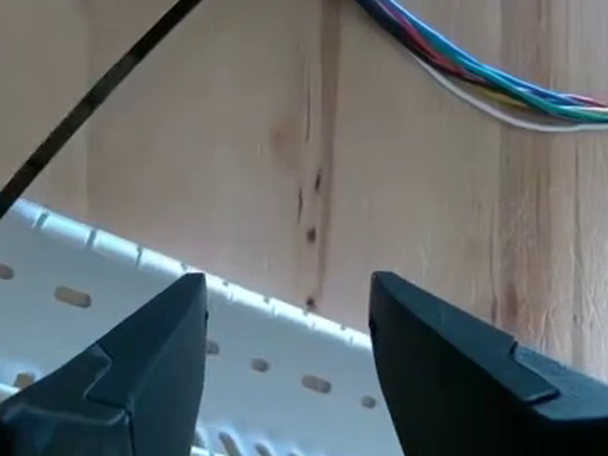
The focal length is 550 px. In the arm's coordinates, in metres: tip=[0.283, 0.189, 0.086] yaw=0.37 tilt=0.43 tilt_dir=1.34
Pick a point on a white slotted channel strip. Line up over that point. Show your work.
White slotted channel strip: at (41, 281)
Where the gripper would land: (206, 254)
Error right in the picture ≈ -0.058 m
Error up in the picture ≈ -0.008 m
Picture right, in the arm's axes = (cos(yaw), sin(yaw)) = (cos(0.37), sin(0.37)) = (0.932, 0.362)
Picture up, in the arm's axes = (-sin(yaw), cos(yaw)) = (-0.362, 0.932)
Move = error right · picture right + error up · picture up = -0.058 · (0.932, 0.362) + (-0.008) · (-0.362, 0.932) = (-0.051, -0.028) m
New position = tip + move = (0.283, 0.189) + (-0.051, -0.028) = (0.232, 0.161) m
Distance to move = √((-0.051)² + (-0.028)²) = 0.058 m
Lined up before the move (within 0.02 m)? 0.058 ≥ 0.02, so no
